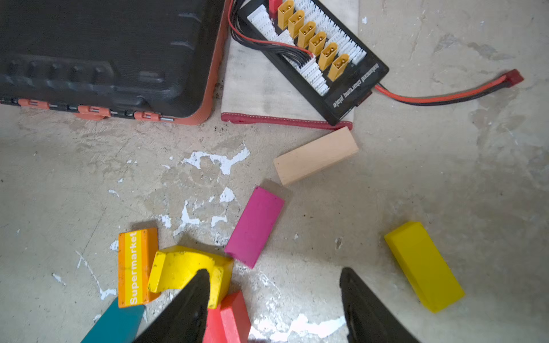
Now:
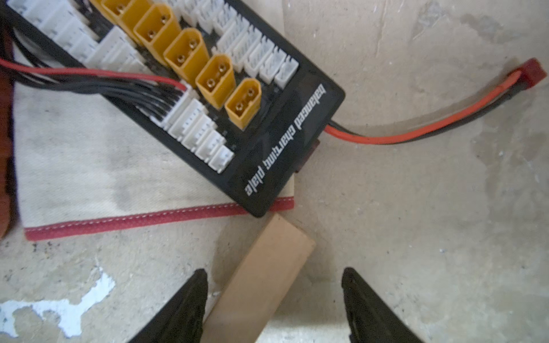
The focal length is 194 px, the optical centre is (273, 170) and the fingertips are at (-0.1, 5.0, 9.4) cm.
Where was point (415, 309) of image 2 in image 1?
[421, 203]
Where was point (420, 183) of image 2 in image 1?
[431, 132]
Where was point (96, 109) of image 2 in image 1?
[261, 66]
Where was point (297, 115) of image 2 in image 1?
[363, 75]
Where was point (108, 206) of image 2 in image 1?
[259, 110]
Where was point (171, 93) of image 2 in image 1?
[307, 57]
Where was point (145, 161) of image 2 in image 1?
[279, 93]
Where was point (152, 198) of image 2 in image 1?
[279, 111]
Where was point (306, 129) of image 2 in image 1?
[366, 83]
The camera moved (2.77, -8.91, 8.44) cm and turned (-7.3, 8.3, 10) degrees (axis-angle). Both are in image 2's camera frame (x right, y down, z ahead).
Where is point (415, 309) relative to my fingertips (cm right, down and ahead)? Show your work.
Match in image 1: (421, 203)
Lens distortion: small
Corrected for the turn = (421, 203) rotated by (7.3, -8.3, -10) degrees = (381, 155)
Parallax in y = 155 - 309 = -154 px
Pixels from centre = 155 - 170 = -15 px
Depth = (focal length * move down - pixels from centre * move ahead) / parallax = (194 * (-8.91) - (-15) * 8.44) / (-154) = (-1728.54 - (-126.6)) / (-154) = -1601.94 / (-154) = 10.4 cm
Right of the camera: about 7.6 cm
Down from the camera: about 7.0 cm
Offset = (right, down, depth) - fingertips = (7.6, 7.0, 10.4) - (-0.1, 5.0, 9.4) = (7.7, 2.0, 1.0) cm
Would closing now pinch that exact spot? no
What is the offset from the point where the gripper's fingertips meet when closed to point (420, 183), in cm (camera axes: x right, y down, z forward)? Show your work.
Match in image 1: (431, 132)
Lens distortion: small
Corrected for the turn = (431, 132) rotated by (7.3, -8.3, -10) degrees = (384, 87)
Parallax in y = 87 - 183 = -96 px
Pixels from centre = 87 - 170 = -83 px
Depth = (focal length * move down - pixels from centre * move ahead) / parallax = (194 * (-8.91) - (-83) * 8.44) / (-96) = (-1728.54 - (-700.52)) / (-96) = -1028.02 / (-96) = 10.7 cm
Right of the camera = (x - centre x) * depth / focal length = (420 - 273) * 10.7 / 194 = 8.1 cm
Down from the camera = (y - centre y) * depth / focal length = (183 - 170) * 10.7 / 194 = 0.7 cm
Offset = (right, down, depth) - fingertips = (8.1, 0.7, 10.7) - (-0.1, 5.0, 9.4) = (8.2, -4.3, 1.3) cm
Would closing now pinch that exact spot? no
